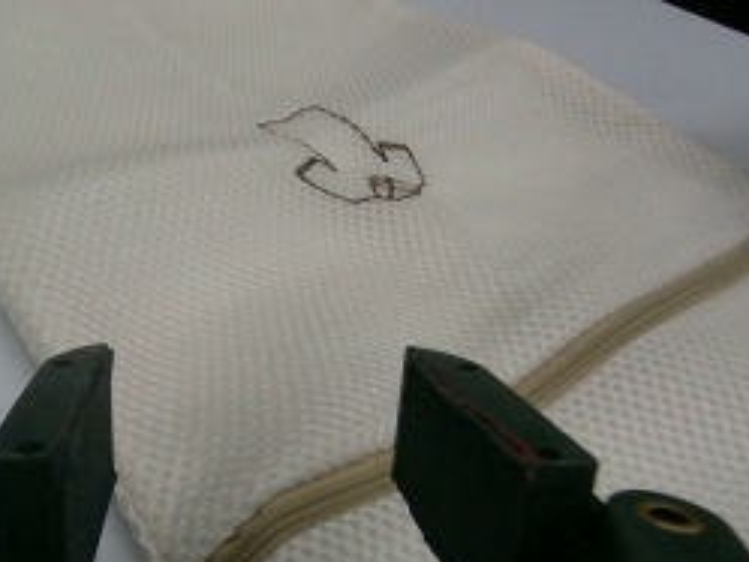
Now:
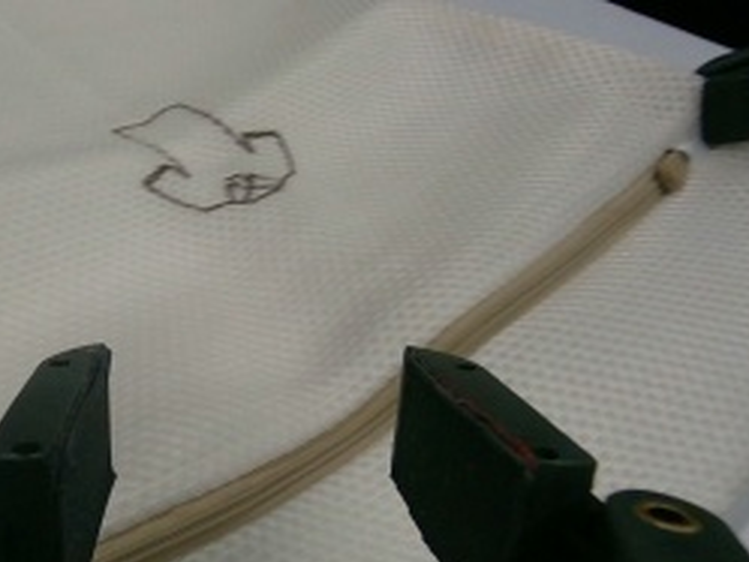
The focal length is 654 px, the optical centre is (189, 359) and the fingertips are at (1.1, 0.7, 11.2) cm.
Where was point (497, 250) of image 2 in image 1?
[624, 273]
